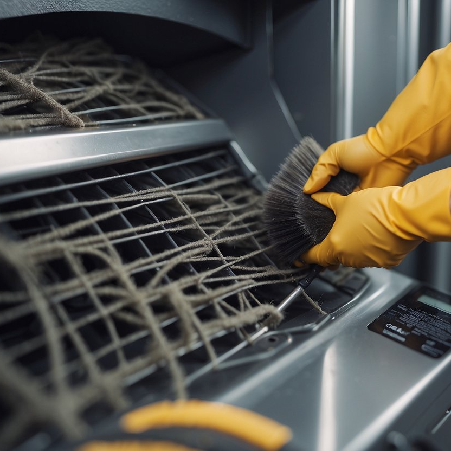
**Question:** Estimate, in the real 3D scene, the distance from the yellow rubber glove at (432, 116) to the black brush at (298, 206). Answer in m. Number only.
**Answer:** 0.218

**Question:** How far apart, point to point, are the glove cuff at (429, 207) and the digital display screen at (444, 307) in m? Number only.
**Answer:** 0.135

**Question:** Camera distance of the yellow rubber glove at (432, 116) in m? Number only.
**Answer:** 0.801

**Question:** Compute the depth of the digital display screen in camera coordinates. Answer in m. Number only.
**Answer:** 0.748

**Question:** I'm trying to tell which is farther from the camera, the glove cuff at (429, 207) or the point at (162, 381).
**Answer:** glove cuff at (429, 207)

**Question:** Which is nearer in depth, the black brush or the point at (419, 267)?
**Answer:** black brush

**Question:** What's the range from the camera to the point at (380, 310) in m? Number only.
**Answer:** 0.738

**Question:** If you measured straight from the point at (419, 267) to the point at (104, 146) with a ruler, what would you get in m? Number only.
**Answer:** 0.611

